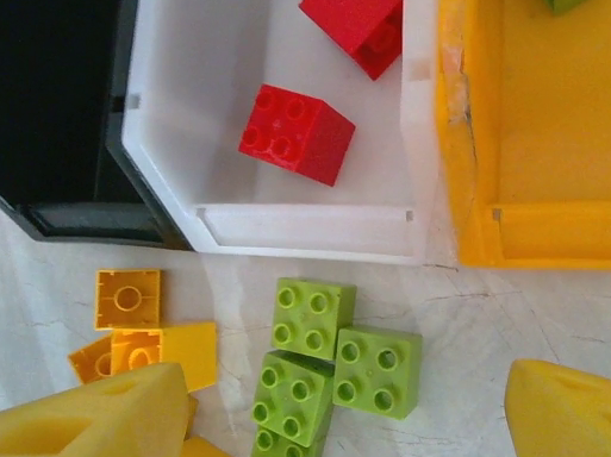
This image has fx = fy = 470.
[request] Sorting the image centre and the orange-yellow bin at pixel <581, 125> by x ascending, which comes first, the object or the centre?
[reply] the centre
[request] For the slowest grab of the white bin at pixel <200, 66>, should the gripper parked at the left or right edge of the picture be used?
[reply] right
